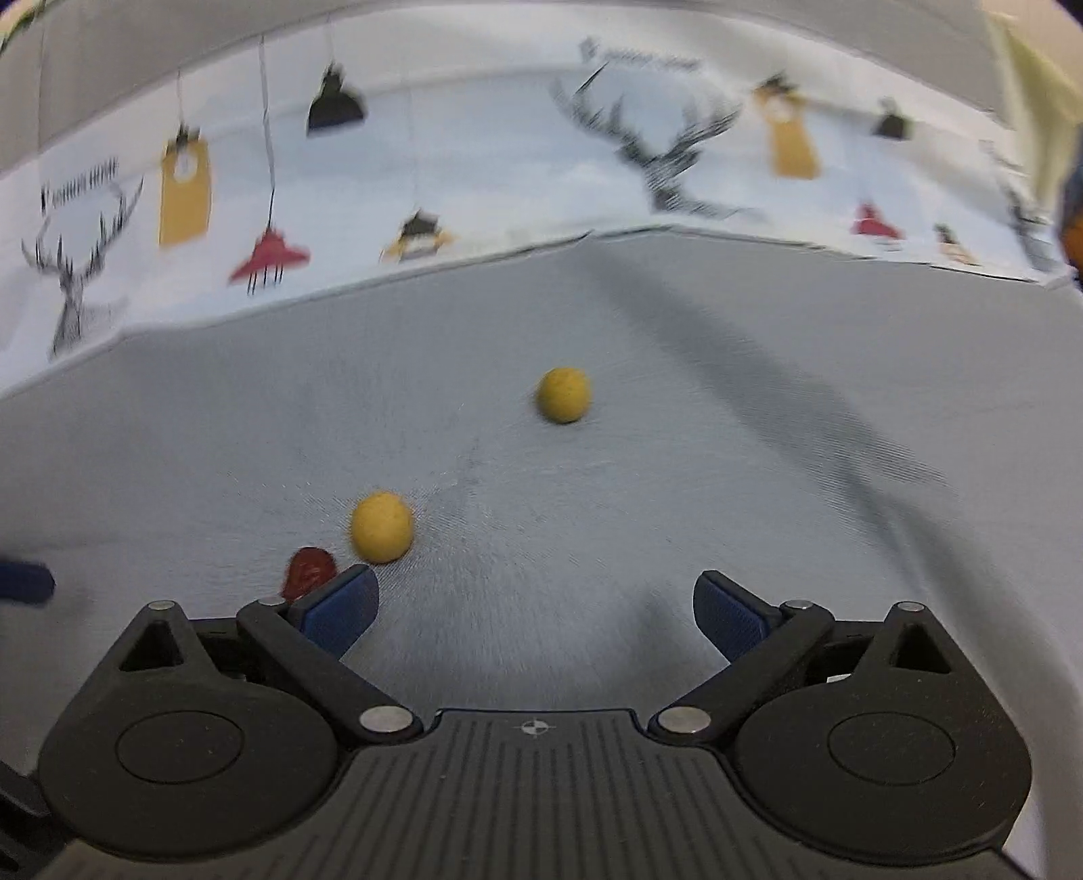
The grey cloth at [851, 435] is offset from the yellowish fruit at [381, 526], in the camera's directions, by 21 cm right, 4 cm up and 3 cm forward.
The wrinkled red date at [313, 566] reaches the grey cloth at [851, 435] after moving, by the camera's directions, 23 cm right, 5 cm up and 4 cm forward.
